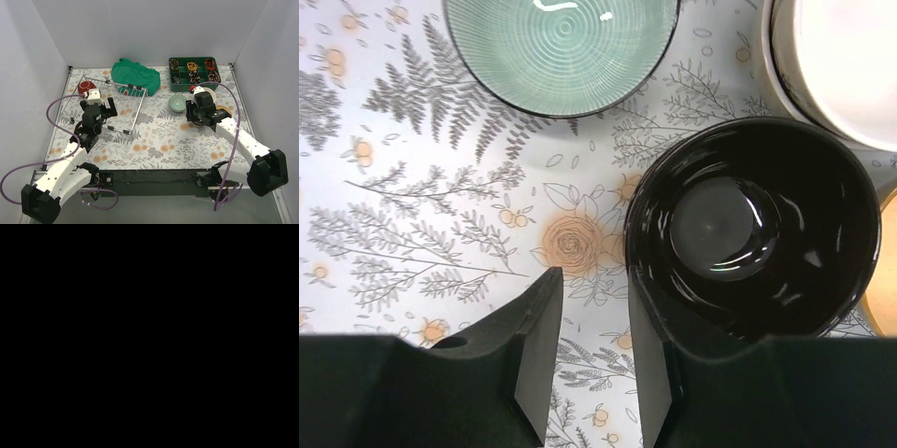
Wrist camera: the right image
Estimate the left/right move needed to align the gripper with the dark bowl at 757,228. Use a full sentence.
The off-center distance of the dark bowl at 757,228 from the gripper centerline is 8.9 centimetres right.
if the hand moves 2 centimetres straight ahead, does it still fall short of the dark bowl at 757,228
Yes
